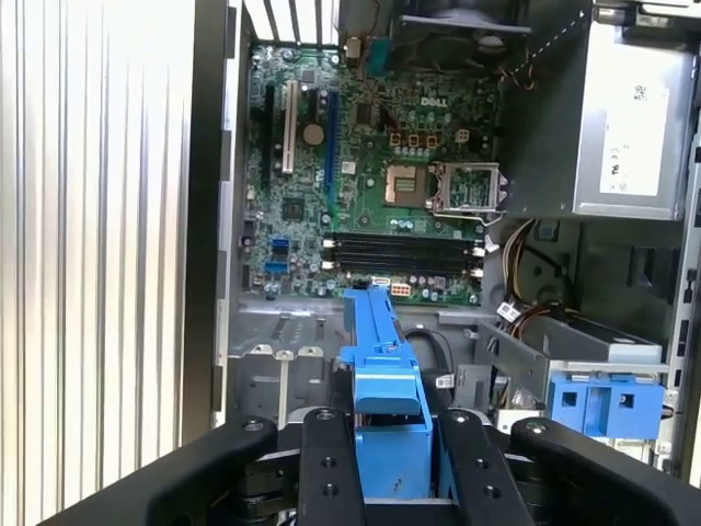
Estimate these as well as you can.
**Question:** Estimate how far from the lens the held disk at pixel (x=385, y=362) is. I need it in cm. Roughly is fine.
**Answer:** About 15 cm.

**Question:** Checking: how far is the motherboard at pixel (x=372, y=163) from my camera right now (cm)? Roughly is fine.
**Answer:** About 44 cm.

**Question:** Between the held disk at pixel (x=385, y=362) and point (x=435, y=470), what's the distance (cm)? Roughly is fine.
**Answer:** About 4 cm.

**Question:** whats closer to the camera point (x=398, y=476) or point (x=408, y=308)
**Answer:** Point (x=398, y=476).

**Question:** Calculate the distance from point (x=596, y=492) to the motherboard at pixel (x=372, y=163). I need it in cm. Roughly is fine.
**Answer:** About 38 cm.

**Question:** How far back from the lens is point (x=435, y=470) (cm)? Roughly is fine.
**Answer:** About 12 cm.

